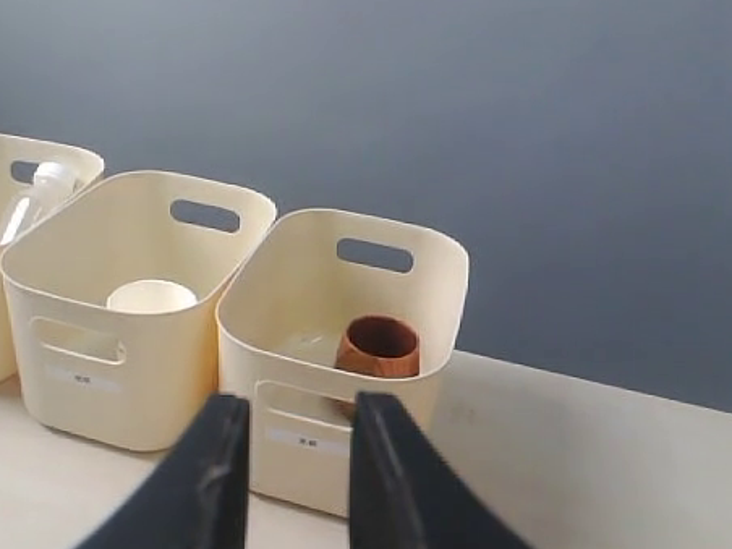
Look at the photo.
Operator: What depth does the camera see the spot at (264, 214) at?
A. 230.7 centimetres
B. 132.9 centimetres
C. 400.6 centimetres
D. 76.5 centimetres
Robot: D
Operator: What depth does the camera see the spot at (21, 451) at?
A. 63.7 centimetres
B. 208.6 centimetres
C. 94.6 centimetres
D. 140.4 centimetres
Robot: A
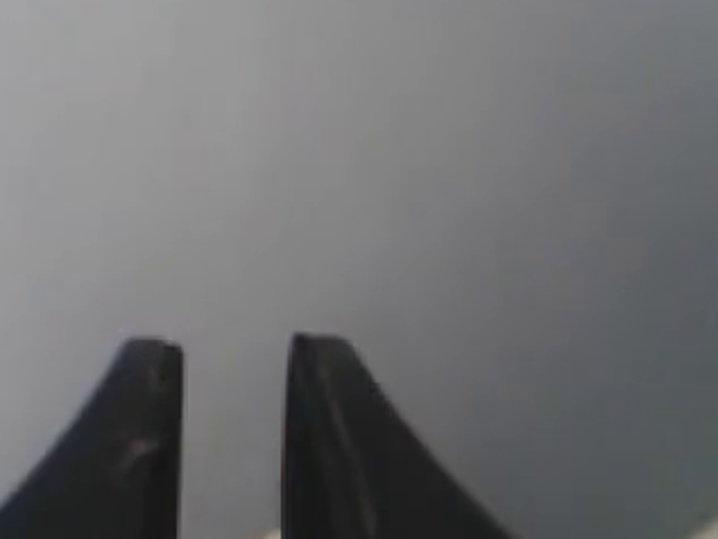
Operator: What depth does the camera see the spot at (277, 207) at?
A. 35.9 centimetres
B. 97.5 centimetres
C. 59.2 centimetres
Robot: B
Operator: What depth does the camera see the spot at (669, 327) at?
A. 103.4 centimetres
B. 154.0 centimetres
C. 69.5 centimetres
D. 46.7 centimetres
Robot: A
